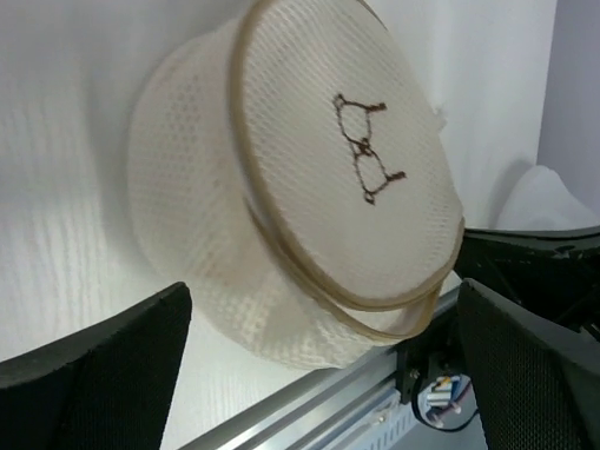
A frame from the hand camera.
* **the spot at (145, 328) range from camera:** 5 inches
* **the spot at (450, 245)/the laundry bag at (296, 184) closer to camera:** the laundry bag at (296, 184)
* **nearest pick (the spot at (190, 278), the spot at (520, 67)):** the spot at (190, 278)
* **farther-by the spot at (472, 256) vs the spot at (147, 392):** 6 inches
